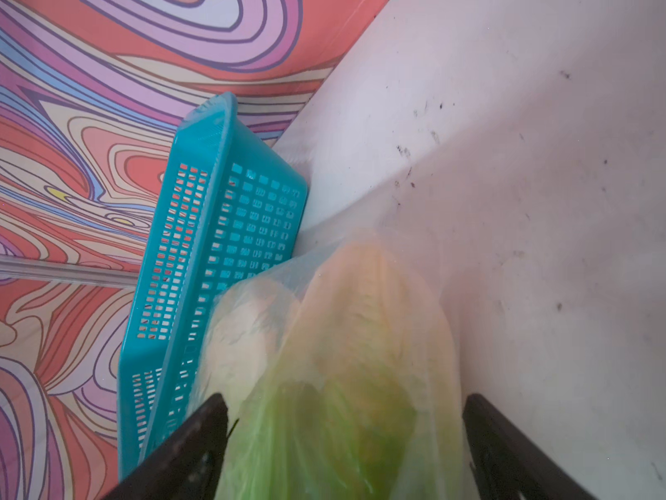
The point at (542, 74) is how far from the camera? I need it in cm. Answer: 15.0
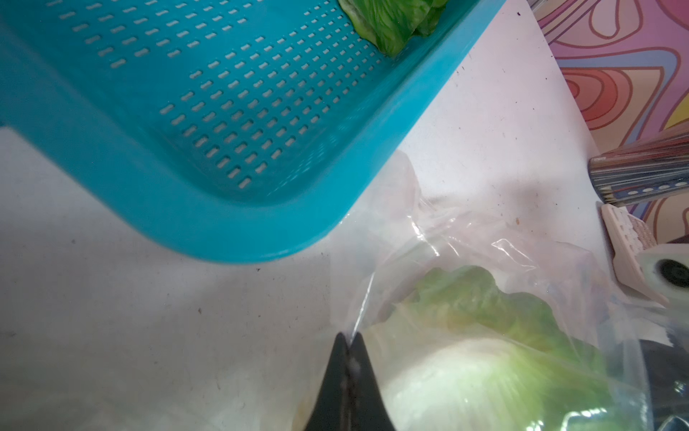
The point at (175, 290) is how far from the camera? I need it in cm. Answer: 13.1
